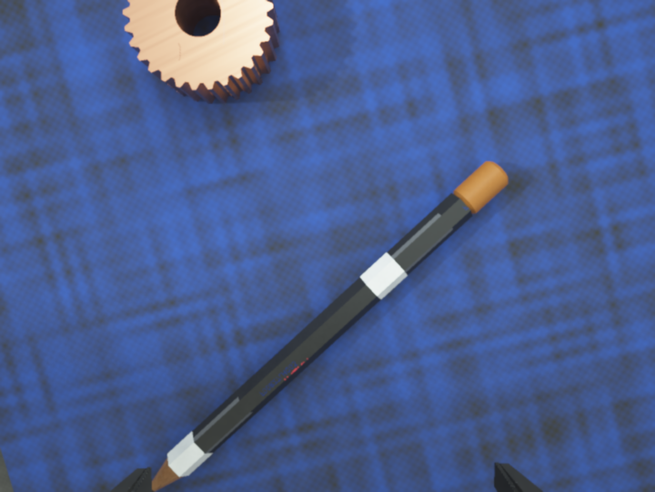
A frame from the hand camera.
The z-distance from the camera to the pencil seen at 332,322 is 149 mm.
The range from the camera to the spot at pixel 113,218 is 156 mm.
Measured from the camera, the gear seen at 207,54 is 135 mm away.
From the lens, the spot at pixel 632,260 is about 155 mm away.
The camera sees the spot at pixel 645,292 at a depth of 156 mm.
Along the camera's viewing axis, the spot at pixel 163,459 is 161 mm out.
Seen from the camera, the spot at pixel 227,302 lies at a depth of 157 mm.
